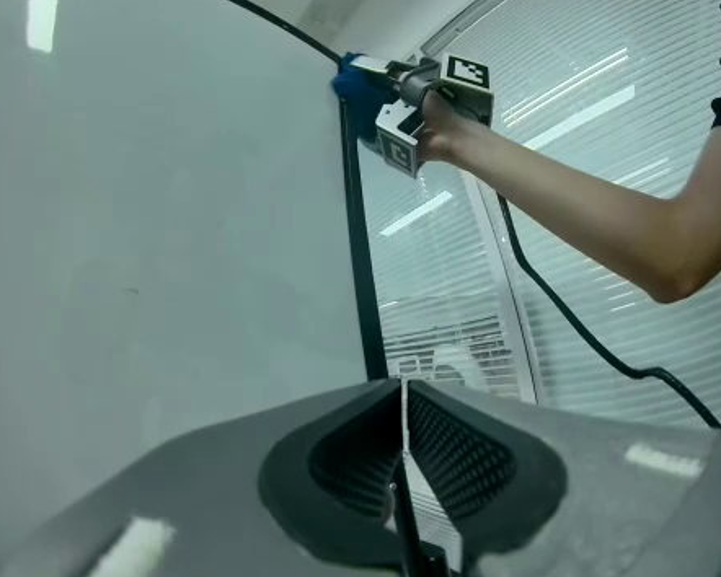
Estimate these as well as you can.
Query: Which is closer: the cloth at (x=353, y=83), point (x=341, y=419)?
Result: Comparing the cloth at (x=353, y=83) with point (x=341, y=419), the nearer to the camera is point (x=341, y=419).
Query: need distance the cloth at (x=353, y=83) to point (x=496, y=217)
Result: The cloth at (x=353, y=83) and point (x=496, y=217) are 42.4 centimetres apart.
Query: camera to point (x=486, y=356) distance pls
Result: The picture puts point (x=486, y=356) at a depth of 53.5 centimetres.
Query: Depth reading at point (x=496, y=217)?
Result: From the look of it, point (x=496, y=217) is 49.7 centimetres from the camera.
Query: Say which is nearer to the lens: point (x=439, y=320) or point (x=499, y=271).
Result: Checking point (x=439, y=320) against point (x=499, y=271), the one with less depth is point (x=499, y=271).
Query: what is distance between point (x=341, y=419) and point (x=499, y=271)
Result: Point (x=341, y=419) and point (x=499, y=271) sit about 52.7 centimetres from each other.
